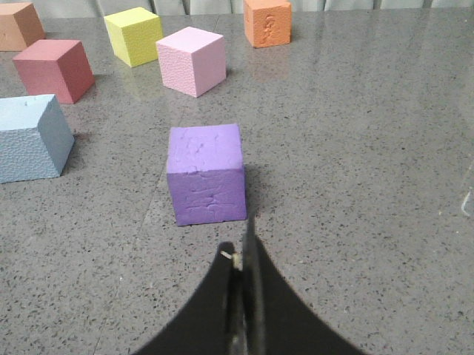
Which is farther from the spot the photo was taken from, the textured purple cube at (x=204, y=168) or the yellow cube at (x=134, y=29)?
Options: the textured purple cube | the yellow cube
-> the yellow cube
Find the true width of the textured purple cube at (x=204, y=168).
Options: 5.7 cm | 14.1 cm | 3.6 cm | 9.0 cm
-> 5.7 cm
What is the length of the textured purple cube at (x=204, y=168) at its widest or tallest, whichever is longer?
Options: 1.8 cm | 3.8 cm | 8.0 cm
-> 8.0 cm
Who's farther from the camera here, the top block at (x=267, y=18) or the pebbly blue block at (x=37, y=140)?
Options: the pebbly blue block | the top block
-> the top block
